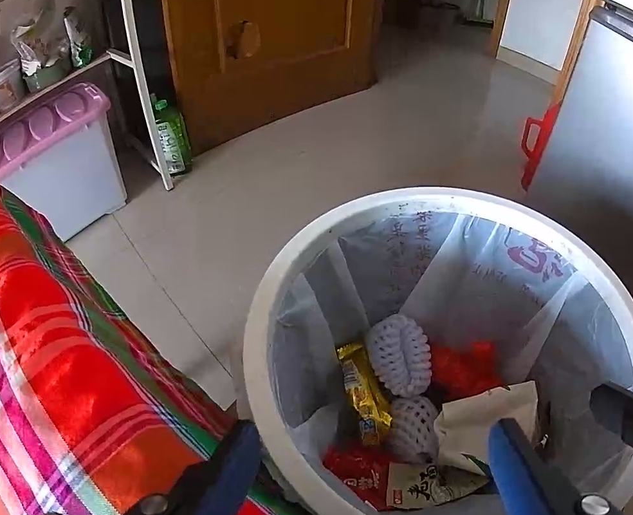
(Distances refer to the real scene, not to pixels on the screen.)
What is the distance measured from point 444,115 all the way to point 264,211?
84.2 cm

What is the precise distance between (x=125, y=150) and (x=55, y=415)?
4.399ft

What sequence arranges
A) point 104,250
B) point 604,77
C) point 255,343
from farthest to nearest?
point 104,250, point 604,77, point 255,343

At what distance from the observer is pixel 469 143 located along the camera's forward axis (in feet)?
4.132

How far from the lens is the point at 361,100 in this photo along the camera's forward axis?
144.9cm

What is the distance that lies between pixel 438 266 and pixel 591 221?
41.7 centimetres

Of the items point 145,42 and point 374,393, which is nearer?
point 374,393

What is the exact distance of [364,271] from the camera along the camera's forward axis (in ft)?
0.945

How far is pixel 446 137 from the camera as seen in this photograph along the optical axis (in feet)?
4.183

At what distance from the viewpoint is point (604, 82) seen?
40.5 centimetres

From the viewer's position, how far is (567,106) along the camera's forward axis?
0.476 metres

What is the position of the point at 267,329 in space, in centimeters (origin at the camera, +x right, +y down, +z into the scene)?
(-2.5, 3.6, 19.8)

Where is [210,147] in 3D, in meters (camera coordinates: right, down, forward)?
(-0.343, -0.354, 1.203)

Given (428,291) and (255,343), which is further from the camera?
(428,291)

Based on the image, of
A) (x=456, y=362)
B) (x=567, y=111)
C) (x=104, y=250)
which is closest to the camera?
(x=456, y=362)

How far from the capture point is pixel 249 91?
3.848 feet

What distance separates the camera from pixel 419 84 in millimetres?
1609

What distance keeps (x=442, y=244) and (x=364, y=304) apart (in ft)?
0.254

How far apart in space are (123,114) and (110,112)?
0.054 metres

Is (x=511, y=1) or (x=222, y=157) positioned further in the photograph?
(x=511, y=1)

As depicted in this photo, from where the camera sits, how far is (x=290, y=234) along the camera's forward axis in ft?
3.082

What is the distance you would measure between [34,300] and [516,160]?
136.6cm

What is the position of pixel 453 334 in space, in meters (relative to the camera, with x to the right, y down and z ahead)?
(0.117, 0.065, 0.321)
